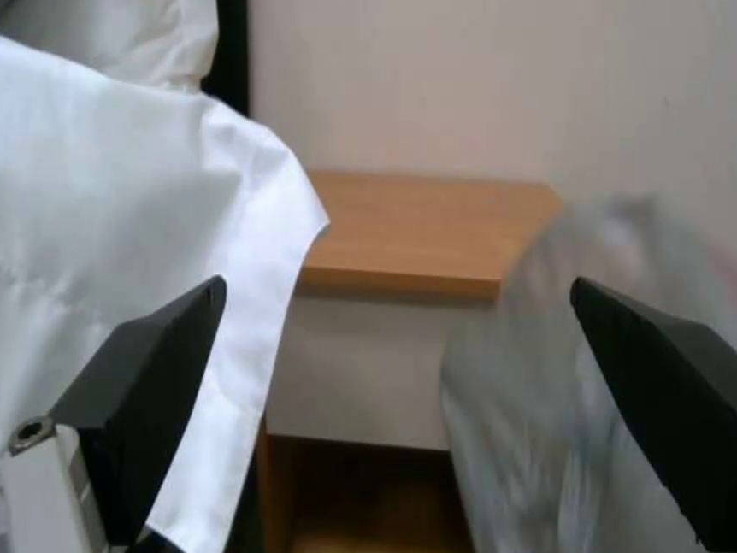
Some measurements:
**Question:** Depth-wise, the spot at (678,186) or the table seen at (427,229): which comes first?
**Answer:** the table seen at (427,229)

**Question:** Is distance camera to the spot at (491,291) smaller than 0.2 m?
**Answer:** nope

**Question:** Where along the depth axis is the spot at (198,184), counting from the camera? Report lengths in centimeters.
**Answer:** ~15 cm

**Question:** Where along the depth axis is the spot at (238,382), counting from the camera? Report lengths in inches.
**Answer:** ~5 in

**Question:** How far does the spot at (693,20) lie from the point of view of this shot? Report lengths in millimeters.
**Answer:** ~613 mm

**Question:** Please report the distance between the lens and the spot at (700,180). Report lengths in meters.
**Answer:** ~0.67 m

